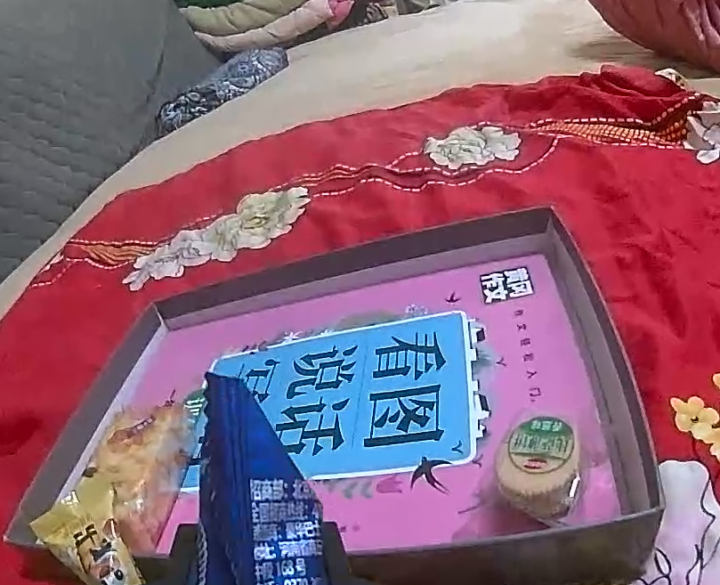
Which has the lower depth value, the surface at (540, 345) or the surface at (614, 206)?
surface at (540, 345)

Locate the shallow pink-lined box with one point. If something is missing from the image, reply "skip".
(627, 400)

Please tell me whether the surface at (160, 488) or the surface at (62, 412) is farther from the camera.
surface at (62, 412)

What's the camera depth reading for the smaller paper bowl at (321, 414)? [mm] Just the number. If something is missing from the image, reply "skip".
skip

